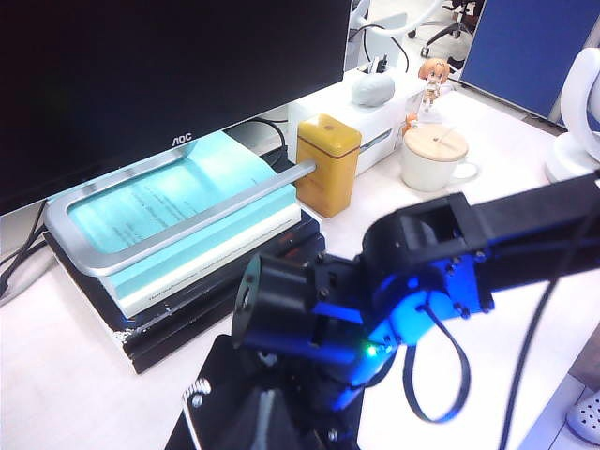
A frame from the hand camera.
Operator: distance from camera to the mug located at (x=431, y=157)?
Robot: 67.0 cm, roughly.
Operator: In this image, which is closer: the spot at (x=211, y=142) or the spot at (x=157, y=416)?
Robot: The closer one is the spot at (x=157, y=416).
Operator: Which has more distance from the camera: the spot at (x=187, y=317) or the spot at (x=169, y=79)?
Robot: The spot at (x=187, y=317), by depth.
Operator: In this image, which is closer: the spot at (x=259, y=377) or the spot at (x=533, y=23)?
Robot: It looks like the spot at (x=259, y=377) is nearer.
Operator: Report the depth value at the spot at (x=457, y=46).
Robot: Its depth is about 314.6 cm.
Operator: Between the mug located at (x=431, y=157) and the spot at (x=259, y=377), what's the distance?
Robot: Somewhere around 46.5 cm.
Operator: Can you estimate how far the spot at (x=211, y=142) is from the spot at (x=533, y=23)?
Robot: About 202.4 cm apart.
